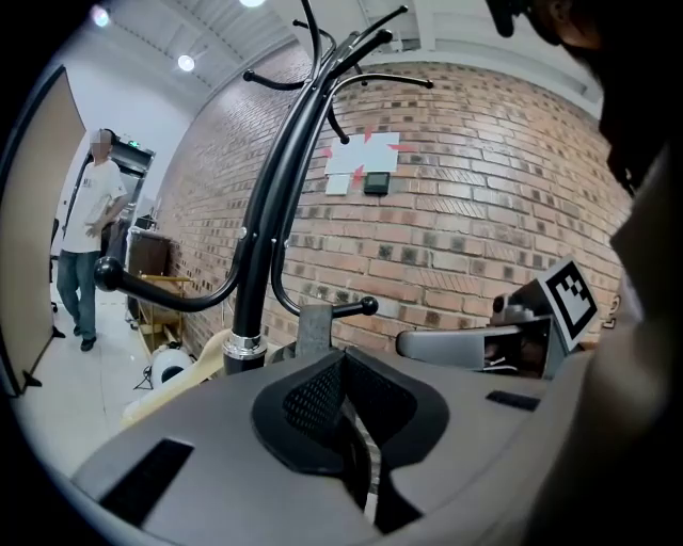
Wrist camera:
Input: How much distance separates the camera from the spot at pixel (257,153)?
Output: around 78.6 centimetres
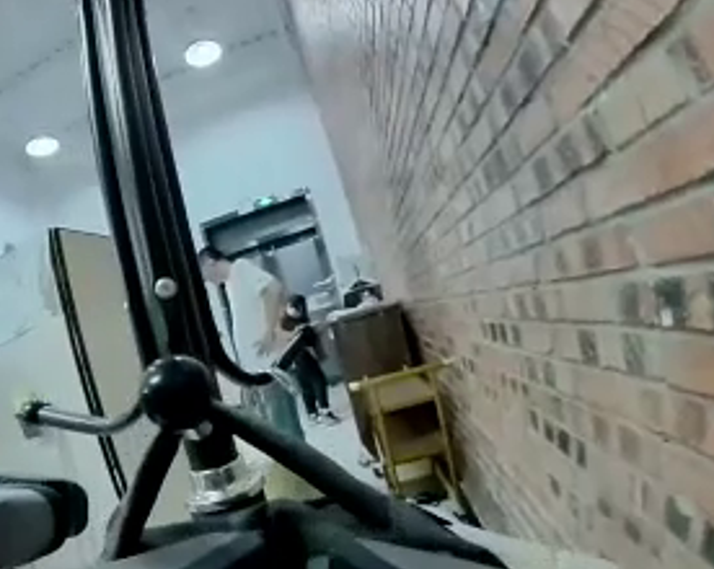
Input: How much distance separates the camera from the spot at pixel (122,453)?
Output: around 137.3 centimetres
